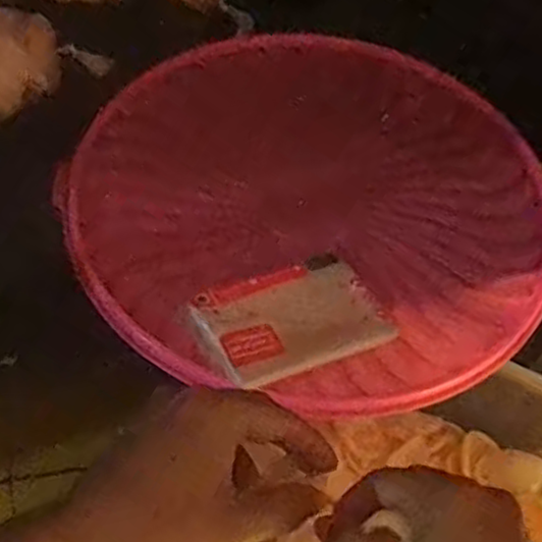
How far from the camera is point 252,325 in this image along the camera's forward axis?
459 millimetres

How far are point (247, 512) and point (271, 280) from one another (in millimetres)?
211

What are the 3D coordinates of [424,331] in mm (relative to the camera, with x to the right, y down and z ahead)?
(97, 41, 487)

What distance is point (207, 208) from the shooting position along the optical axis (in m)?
0.540

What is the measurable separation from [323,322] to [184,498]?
207 millimetres

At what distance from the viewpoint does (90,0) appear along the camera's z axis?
0.653 metres

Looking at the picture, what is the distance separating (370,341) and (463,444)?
0.126m

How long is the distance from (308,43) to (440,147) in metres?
0.136

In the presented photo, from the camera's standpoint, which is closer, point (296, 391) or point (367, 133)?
point (296, 391)

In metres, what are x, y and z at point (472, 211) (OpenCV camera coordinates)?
(0.144, -0.039, 0.571)

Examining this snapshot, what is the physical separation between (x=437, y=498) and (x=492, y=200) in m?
0.300

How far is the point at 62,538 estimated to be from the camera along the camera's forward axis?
27.2 centimetres

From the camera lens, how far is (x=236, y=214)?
21.31 inches

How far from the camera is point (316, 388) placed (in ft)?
1.470

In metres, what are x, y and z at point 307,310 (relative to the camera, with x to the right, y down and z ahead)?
(0.022, 0.027, 0.477)

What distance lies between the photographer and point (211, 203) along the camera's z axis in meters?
0.545

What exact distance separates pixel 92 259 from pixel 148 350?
78mm

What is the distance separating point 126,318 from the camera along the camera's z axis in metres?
0.466

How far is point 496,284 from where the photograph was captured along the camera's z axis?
1.705 feet

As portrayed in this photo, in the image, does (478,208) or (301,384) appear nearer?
(301,384)
